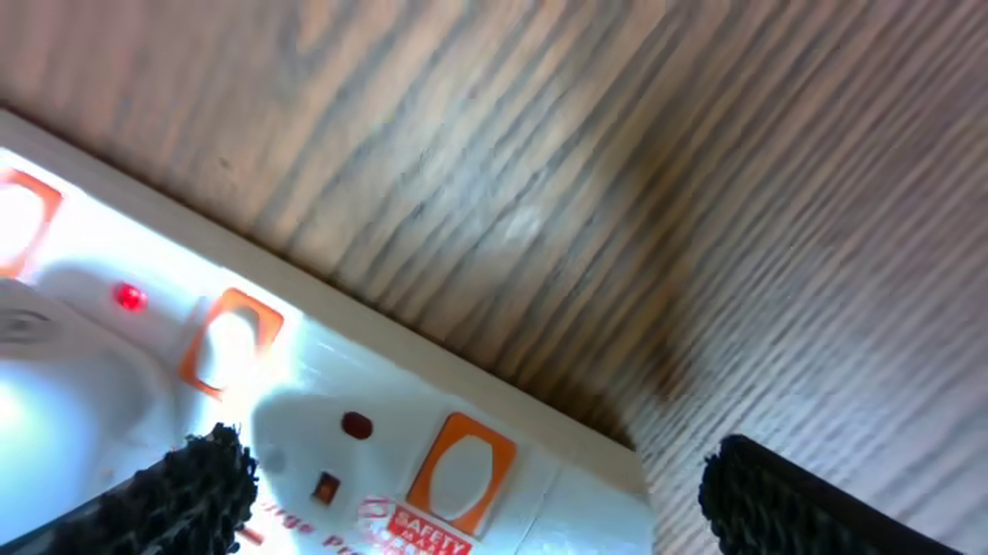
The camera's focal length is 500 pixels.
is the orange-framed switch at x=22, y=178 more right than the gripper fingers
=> No
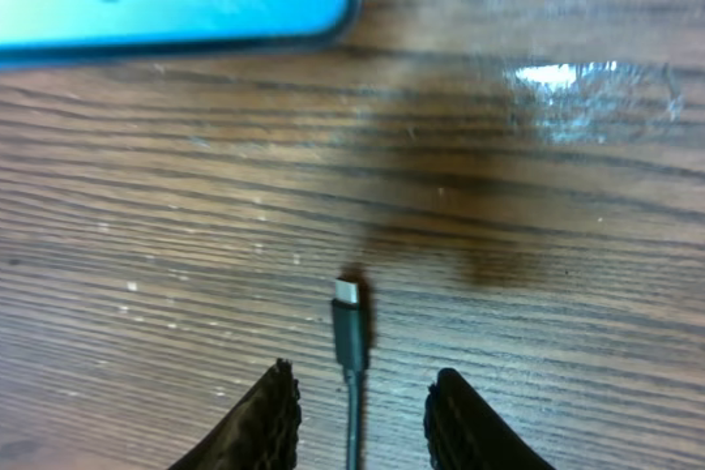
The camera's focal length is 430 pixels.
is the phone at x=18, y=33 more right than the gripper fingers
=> No
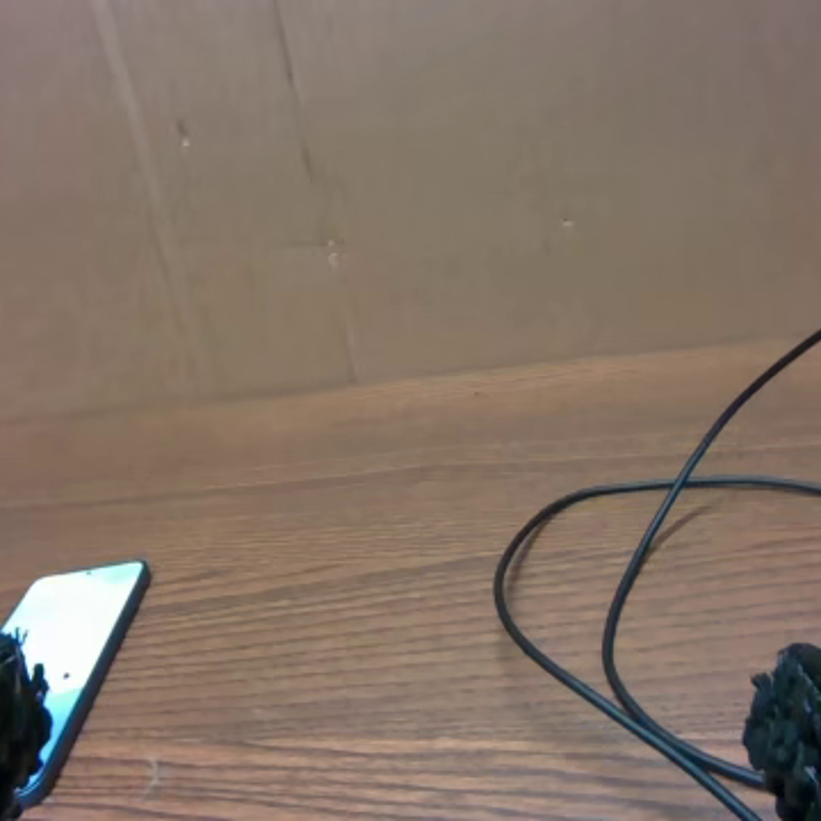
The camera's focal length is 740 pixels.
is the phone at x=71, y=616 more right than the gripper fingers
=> No
